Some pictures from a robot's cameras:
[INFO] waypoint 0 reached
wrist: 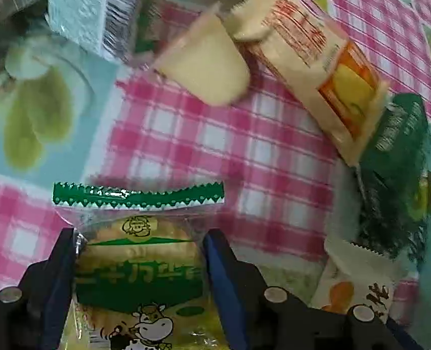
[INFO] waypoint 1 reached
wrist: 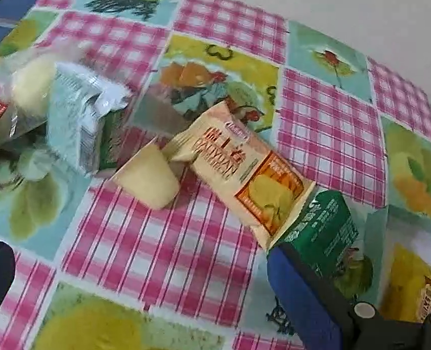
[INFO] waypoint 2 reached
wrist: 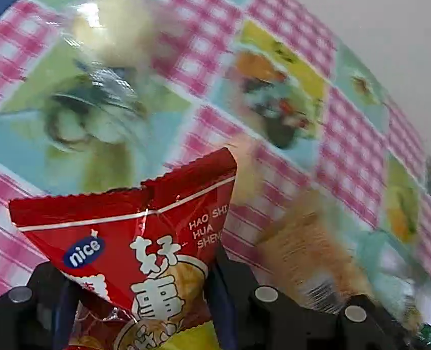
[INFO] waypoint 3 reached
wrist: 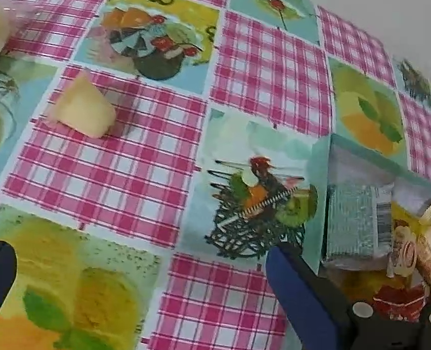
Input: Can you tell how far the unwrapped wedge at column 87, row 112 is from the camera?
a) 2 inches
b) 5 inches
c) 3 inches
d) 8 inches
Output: d)
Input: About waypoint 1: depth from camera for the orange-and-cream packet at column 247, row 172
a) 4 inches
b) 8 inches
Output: b)
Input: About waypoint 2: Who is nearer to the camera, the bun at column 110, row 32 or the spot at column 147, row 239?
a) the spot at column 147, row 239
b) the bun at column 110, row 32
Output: a)
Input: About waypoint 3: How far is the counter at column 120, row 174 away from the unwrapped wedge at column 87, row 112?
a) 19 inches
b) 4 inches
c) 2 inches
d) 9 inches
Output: c)
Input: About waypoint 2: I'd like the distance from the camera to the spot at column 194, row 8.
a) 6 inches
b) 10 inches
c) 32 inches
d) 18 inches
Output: b)
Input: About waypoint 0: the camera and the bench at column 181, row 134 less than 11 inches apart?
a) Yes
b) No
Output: a)
